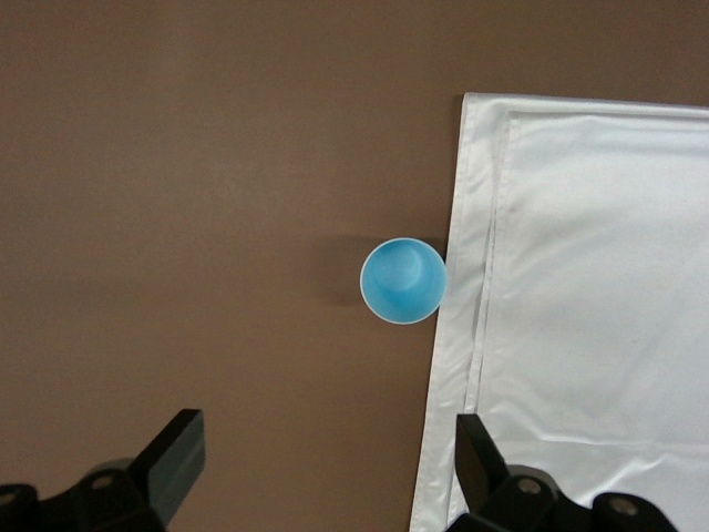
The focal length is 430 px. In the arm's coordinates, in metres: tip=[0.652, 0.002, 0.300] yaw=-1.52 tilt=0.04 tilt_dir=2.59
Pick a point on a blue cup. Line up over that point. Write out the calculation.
Blue cup: pixel (402, 277)
Where the gripper would land: (355, 293)
Error right in the image ≈ 0.050 m
Error up in the image ≈ 0.017 m
Image right, in the arm's axes = (cos(yaw), sin(yaw)) = (cos(-1.52), sin(-1.52)) = (0.051, -0.999)
Image up, in the arm's axes = (-sin(yaw), cos(yaw)) = (0.999, 0.051)
Move = error right × image right + error up × image up = 0.050 × (0.051, -0.999) + 0.017 × (0.999, 0.051) = (0.020, -0.049) m
New position = tip + move = (0.652, 0.002) + (0.020, -0.049) = (0.672, -0.047) m
Distance to move = √(0.020² + (-0.049)²) = 0.053 m
Lined up before the move (within 0.02 m)? 0.053 ≥ 0.02, so no
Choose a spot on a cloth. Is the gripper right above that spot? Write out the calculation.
Cloth: pixel (572, 333)
Where the gripper would land: (355, 293)
Error right in the image ≈ 0.233 m
Error up in the image ≈ -0.046 m
Image right, in the arm's axes = (cos(yaw), sin(yaw)) = (cos(-1.52), sin(-1.52)) = (0.051, -0.999)
Image up, in the arm's axes = (-sin(yaw), cos(yaw)) = (0.999, 0.051)
Move = error right × image right + error up × image up = 0.233 × (0.051, -0.999) + (-0.046) × (0.999, 0.051) = (-0.034, -0.235) m
New position = tip + move = (0.652, 0.002) + (-0.034, -0.235) = (0.618, -0.233) m
Distance to move = √((-0.034)² + (-0.235)²) = 0.237 m
Lined up (within 0.02 m)? 0.237 ≥ 0.02, so no
